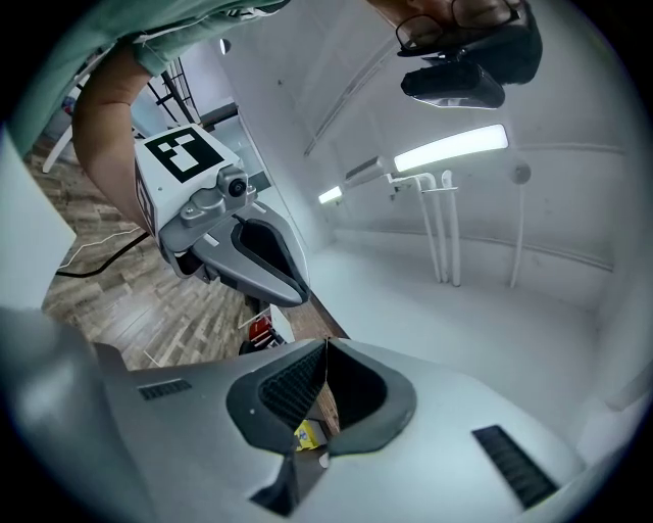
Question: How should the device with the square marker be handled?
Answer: Hold it steady and keep fingers off its marker and camera lens.

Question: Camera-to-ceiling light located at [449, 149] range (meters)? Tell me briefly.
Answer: That's 0.79 metres.

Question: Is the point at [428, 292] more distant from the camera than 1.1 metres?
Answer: yes

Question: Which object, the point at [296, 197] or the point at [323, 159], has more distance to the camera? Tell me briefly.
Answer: Probably the point at [296, 197].

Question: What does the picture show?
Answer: A fisheye view past a gripper's jaws shows a person's arm by another gripper-like device with a black-and-white marker, in a white room with a wood-look floor.

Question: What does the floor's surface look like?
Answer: Wood-look planks in mixed brown tones

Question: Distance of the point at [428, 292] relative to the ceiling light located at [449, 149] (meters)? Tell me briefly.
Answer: Roughly 1.29 metres in a straight line.

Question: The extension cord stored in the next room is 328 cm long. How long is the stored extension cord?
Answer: The stored extension cord is 328 cm long.

